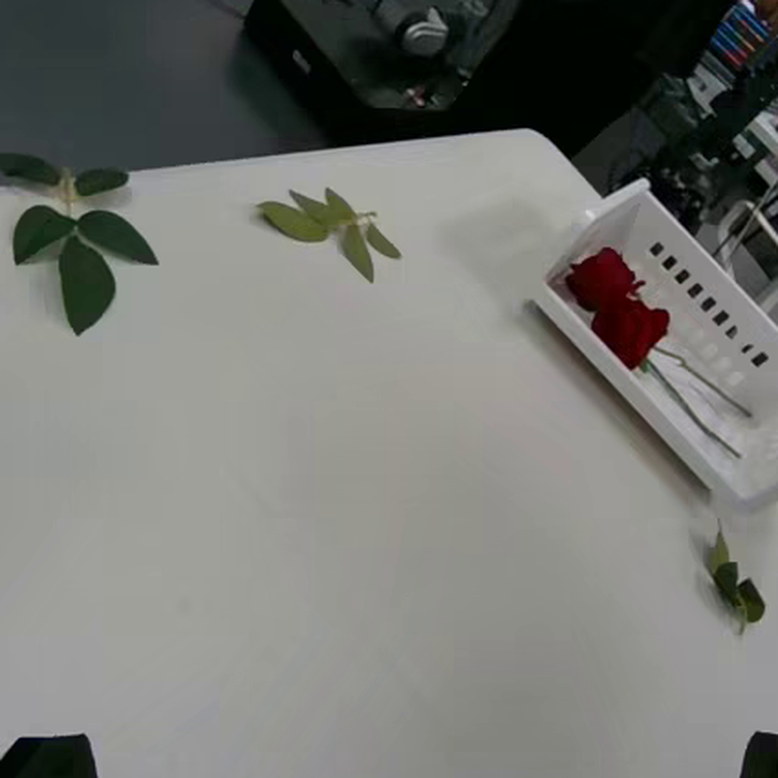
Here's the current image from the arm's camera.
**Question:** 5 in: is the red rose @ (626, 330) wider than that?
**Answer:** no

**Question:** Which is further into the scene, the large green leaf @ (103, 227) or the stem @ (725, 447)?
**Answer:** stem

